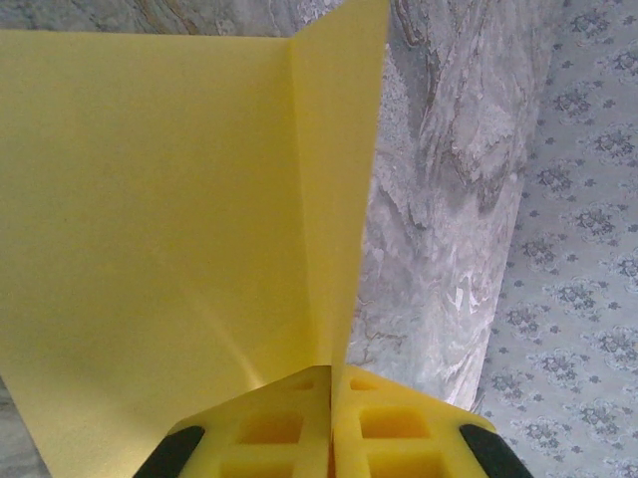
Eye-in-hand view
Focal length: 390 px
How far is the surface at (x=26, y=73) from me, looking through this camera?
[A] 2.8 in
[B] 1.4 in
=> [A]
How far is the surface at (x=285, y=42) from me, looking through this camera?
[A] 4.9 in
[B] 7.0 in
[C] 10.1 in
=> [A]
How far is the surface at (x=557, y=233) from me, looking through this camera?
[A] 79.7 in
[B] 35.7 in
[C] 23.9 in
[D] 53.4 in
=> [C]
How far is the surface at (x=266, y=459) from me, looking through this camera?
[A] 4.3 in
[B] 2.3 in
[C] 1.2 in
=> [B]
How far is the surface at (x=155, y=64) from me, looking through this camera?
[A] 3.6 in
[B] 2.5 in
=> [A]
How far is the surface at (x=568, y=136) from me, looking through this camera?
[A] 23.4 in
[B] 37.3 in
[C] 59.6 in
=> [A]
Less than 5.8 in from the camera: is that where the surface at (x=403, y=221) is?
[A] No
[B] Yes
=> [A]
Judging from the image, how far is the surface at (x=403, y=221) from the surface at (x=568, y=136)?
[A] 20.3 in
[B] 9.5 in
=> [A]
